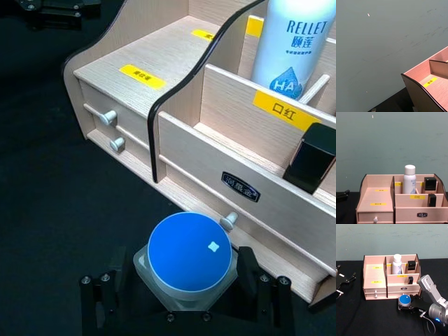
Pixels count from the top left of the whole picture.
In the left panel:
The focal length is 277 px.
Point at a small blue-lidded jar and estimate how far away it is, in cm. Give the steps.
Pixel: (190, 252)
Endpoints: (156, 296), (221, 225)
Apparent size = √((221 - 156)² + (296 - 225)²) = 96 px
Real size ≈ 6.6 cm
Distance from the camera = focal length · real size / apparent size = 277 · 6.6 / 96 = 19.0 cm
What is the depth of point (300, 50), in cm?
18.2
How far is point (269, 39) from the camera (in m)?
0.189
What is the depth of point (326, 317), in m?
0.198
